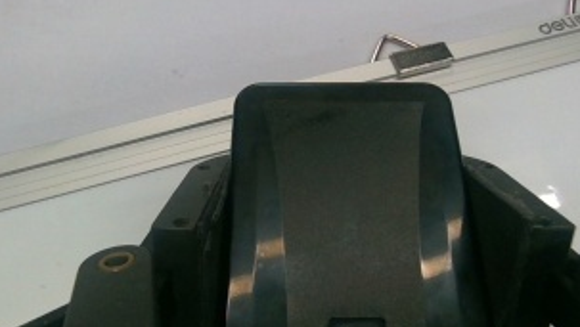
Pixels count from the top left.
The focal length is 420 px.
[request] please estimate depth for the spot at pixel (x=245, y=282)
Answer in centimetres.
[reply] Approximately 7.2 centimetres.
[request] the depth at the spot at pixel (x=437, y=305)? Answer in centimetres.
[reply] Its depth is about 6.9 centimetres.
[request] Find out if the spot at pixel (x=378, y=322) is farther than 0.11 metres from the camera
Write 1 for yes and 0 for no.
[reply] 0
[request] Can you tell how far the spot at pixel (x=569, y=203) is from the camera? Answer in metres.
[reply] Estimated at 0.111 metres.
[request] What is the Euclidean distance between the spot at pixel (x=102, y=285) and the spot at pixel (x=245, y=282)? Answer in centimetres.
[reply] Around 2.3 centimetres.
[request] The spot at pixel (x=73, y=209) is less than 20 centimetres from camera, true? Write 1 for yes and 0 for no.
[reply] 1
